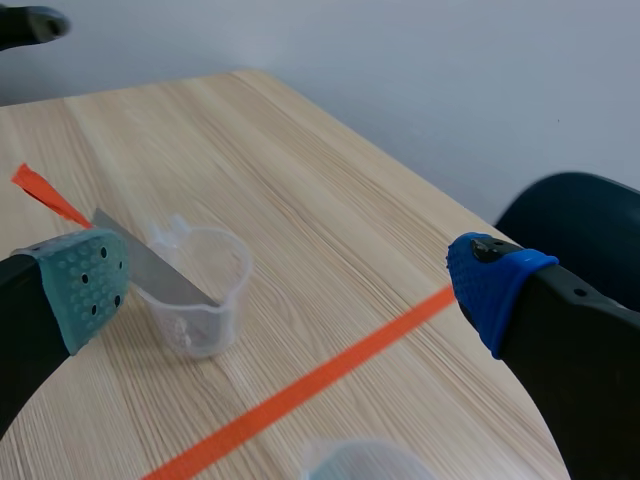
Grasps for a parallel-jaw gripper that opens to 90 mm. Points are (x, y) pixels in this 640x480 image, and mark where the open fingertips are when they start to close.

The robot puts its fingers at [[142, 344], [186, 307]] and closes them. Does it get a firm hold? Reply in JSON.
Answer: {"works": true}

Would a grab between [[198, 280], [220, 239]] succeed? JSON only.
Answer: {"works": true}

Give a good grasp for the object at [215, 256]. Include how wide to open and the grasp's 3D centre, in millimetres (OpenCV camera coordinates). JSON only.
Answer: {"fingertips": [[215, 297], [273, 295]], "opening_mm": 50, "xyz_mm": [-70, 50, 337]}

